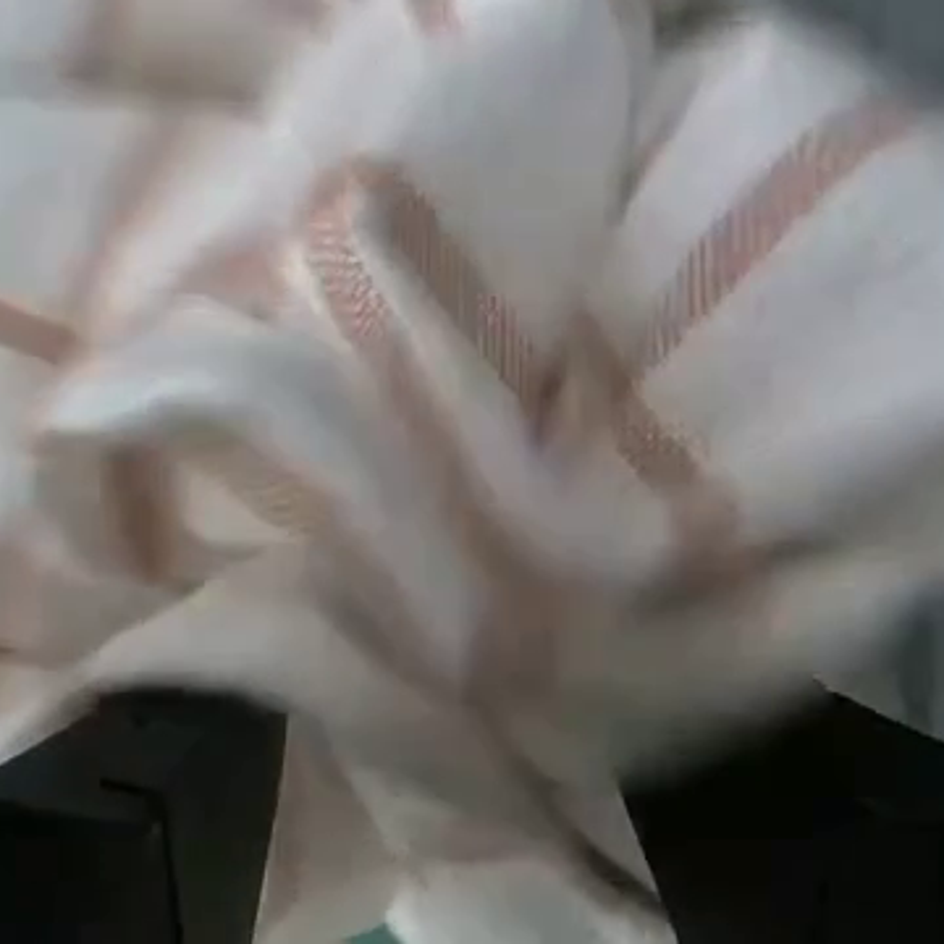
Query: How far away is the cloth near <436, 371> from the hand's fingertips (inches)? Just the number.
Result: 1.4
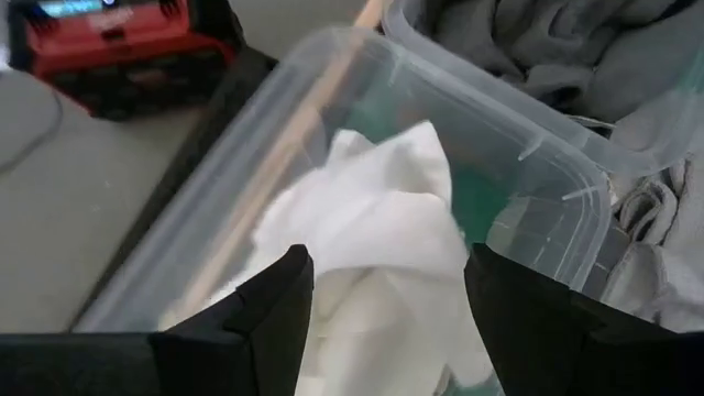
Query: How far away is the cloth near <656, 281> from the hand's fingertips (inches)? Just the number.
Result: 11.4
